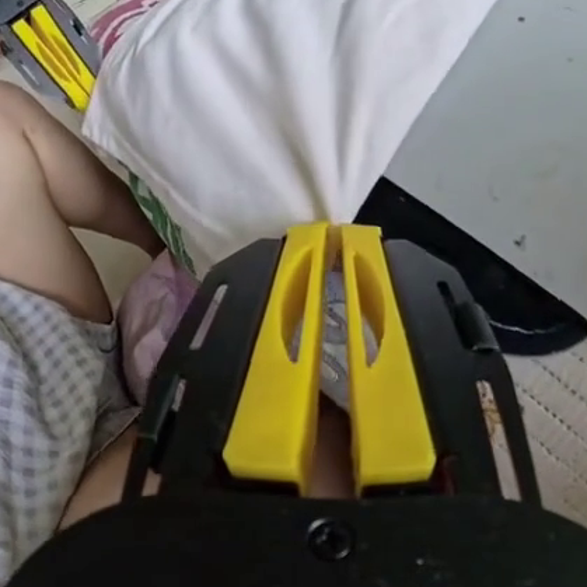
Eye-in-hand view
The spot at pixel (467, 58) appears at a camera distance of 8.5 inches.
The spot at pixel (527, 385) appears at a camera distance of 6.4 inches.
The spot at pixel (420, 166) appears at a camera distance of 7.7 inches.
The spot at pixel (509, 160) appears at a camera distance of 7.2 inches.
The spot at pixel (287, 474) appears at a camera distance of 2.5 inches.
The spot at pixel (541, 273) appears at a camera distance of 6.3 inches.
